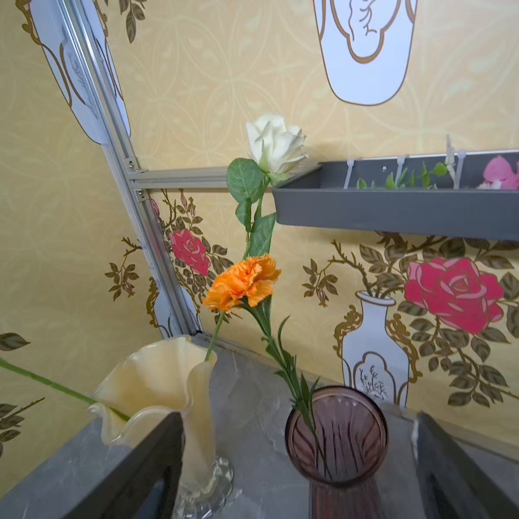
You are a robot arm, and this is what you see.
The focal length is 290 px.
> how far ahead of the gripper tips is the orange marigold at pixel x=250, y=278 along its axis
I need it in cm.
16.5 centimetres
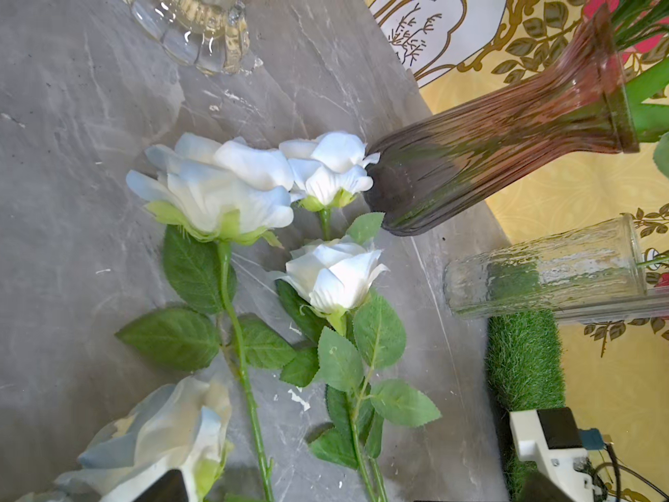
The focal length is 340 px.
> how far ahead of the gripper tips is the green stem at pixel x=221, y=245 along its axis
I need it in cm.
14.1 centimetres
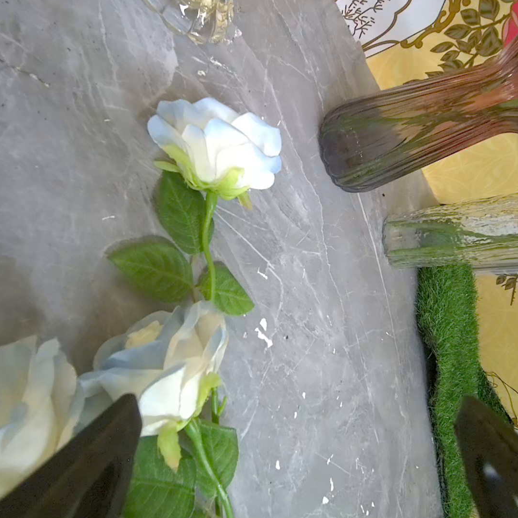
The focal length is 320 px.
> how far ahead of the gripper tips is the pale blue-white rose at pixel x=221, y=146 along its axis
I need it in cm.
13.5 centimetres
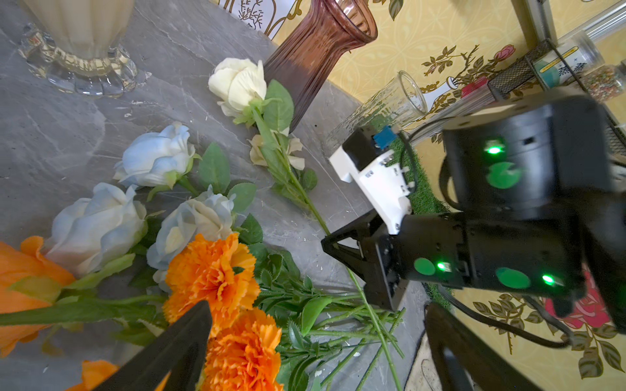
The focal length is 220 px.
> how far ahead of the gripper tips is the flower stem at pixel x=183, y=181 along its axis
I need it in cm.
16.8 centimetres
